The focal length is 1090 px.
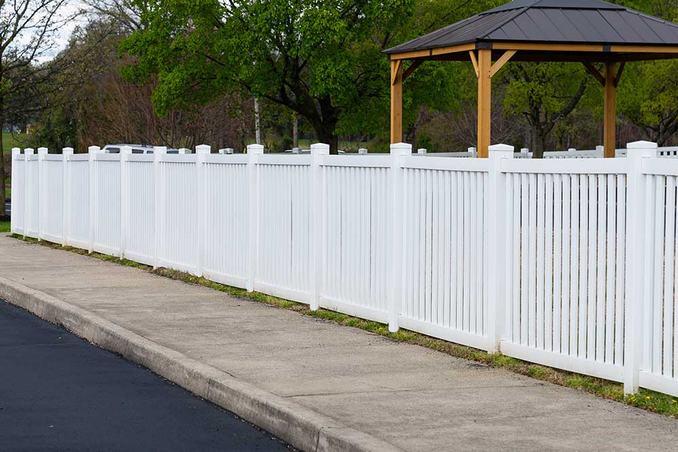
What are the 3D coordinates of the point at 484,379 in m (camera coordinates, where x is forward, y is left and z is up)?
(7.48, -1.00, -1.05)

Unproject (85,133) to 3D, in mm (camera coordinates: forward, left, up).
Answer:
(54875, 12815, 4688)

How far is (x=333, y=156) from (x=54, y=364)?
3.29m

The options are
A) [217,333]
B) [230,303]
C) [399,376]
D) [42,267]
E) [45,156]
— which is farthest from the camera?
[45,156]

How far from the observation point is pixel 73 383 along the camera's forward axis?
799cm

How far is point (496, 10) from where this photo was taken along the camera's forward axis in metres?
21.8

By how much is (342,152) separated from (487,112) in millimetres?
28533

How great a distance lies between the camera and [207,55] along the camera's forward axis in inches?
1309

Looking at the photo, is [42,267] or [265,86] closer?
[42,267]

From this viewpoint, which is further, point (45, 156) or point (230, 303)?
point (45, 156)

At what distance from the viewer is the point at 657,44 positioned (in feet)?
64.4

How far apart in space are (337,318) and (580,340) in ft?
10.6

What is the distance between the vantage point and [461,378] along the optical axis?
750 centimetres

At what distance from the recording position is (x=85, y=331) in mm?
10062

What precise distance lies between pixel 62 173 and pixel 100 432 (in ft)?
40.4

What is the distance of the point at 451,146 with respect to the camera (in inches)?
2472

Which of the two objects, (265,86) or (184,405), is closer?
(184,405)

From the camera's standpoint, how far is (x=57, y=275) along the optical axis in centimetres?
1398

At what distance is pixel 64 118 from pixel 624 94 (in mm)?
33937

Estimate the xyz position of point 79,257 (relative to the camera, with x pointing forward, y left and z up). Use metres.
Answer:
(16.50, 3.94, -0.47)

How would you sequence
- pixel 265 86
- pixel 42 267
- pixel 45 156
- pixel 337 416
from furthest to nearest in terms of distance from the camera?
pixel 265 86, pixel 45 156, pixel 42 267, pixel 337 416

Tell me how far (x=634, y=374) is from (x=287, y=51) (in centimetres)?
2607

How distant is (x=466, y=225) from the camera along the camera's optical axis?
8.39 m
